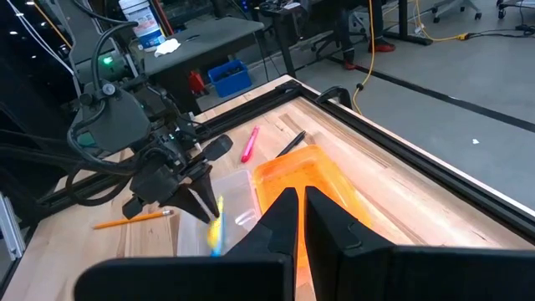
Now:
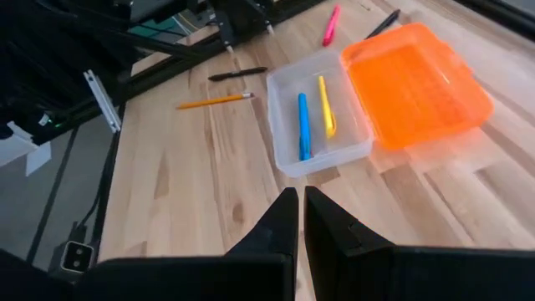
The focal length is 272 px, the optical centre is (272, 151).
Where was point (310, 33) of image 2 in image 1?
[232, 151]
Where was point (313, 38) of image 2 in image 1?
[234, 155]
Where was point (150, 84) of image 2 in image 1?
[70, 202]
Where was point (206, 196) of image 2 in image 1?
out of view
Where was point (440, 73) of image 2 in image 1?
[335, 188]
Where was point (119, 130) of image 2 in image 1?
[19, 257]
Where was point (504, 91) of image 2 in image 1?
[384, 203]
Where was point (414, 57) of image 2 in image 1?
[315, 173]
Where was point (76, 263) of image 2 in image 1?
out of view
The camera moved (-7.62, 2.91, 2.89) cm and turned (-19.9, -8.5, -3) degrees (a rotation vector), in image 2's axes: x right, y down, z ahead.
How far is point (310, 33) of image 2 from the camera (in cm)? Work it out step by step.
In image 1: (232, 151)
Lens distortion: small
Without the rotation = (232, 151) rotated by (19.9, 8.5, 3) degrees = (274, 52)
Parallax in x = 274 - 310 = -36 px
Pixels from centre = 274 - 272 = 2 px
Depth = (focal length × move right - pixels from centre × move ahead) / parallax = (272 × (-7.62) - 2 × 2.89) / (-36) = (-2072.64 - 5.78) / (-36) = -2078.42 / (-36) = 57.7 cm
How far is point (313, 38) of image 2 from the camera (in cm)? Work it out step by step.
In image 1: (234, 155)
Lens distortion: small
Without the rotation = (234, 155) rotated by (19.9, 8.5, 3) degrees = (276, 56)
Parallax in x = 276 - 313 = -37 px
Pixels from centre = 276 - 272 = 4 px
Depth = (focal length × move right - pixels from centre × move ahead) / parallax = (272 × (-7.62) - 4 × 2.89) / (-37) = (-2072.64 - 11.56) / (-37) = -2084.2 / (-37) = 56.3 cm
